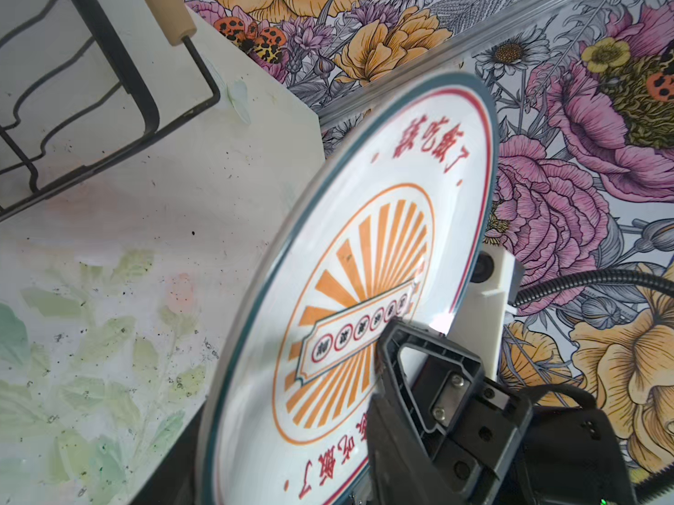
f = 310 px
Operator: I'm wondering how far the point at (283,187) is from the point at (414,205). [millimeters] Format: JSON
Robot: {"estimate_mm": 483}
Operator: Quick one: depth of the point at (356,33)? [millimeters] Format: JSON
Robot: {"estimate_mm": 610}
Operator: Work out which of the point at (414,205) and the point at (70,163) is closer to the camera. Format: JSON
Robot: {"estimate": "point at (414,205)"}
